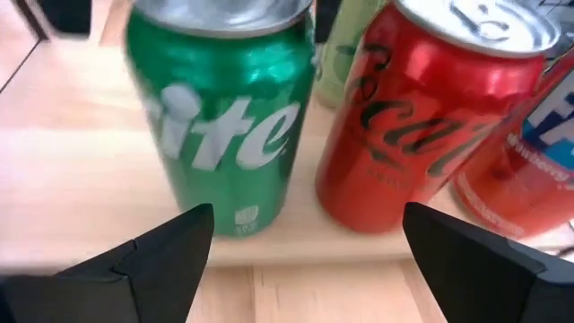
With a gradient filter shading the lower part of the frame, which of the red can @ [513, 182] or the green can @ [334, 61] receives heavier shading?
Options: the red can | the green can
the red can
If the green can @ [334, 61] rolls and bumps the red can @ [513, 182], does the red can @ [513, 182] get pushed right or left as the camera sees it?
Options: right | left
right
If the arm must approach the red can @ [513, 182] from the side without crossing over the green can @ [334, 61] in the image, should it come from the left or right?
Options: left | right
right
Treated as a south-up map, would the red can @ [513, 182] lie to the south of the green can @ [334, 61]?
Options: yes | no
no
